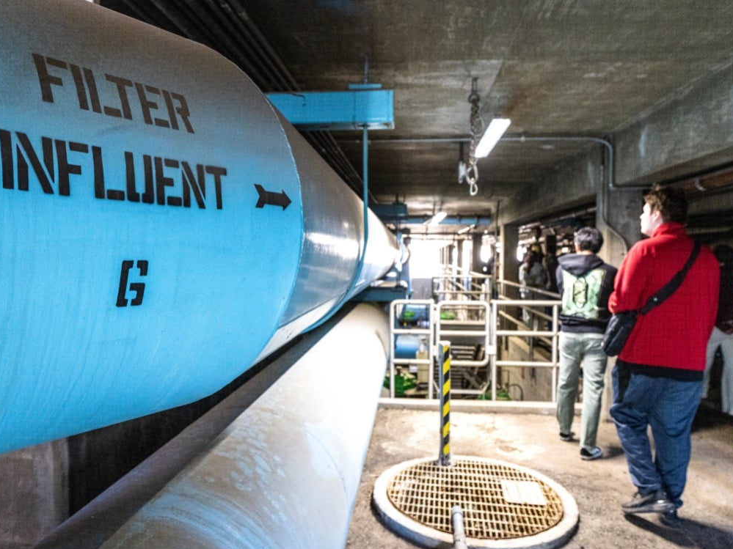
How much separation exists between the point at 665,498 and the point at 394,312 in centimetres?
293

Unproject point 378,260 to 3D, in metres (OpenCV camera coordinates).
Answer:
(0.08, -0.10, 3.28)

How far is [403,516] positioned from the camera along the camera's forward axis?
9.07 ft

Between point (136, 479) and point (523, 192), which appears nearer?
point (136, 479)

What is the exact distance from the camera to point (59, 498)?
2.56 m

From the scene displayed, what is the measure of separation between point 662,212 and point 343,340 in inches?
82.4

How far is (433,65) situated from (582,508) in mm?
3167

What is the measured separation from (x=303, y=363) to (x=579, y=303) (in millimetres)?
2464

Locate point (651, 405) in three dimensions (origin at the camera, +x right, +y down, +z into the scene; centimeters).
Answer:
(164, 76, 271)

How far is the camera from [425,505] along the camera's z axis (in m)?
2.90

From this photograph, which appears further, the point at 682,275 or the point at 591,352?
the point at 591,352

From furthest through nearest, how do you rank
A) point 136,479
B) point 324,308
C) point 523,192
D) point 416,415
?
1. point 523,192
2. point 416,415
3. point 324,308
4. point 136,479

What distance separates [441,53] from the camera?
3133 millimetres

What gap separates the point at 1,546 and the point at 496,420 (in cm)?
394

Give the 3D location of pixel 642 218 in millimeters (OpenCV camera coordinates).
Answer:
(1669, -336, 2852)

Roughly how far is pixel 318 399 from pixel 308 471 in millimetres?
503

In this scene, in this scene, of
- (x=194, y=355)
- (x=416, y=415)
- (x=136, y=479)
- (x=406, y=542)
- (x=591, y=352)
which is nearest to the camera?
(x=194, y=355)

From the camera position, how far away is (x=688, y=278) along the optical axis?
2.61m

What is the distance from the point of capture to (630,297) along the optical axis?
2698 mm

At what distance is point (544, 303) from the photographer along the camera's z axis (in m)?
4.56

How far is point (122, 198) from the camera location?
1.95 feet

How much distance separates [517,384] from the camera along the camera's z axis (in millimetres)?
9775

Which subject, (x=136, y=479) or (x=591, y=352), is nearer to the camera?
(x=136, y=479)
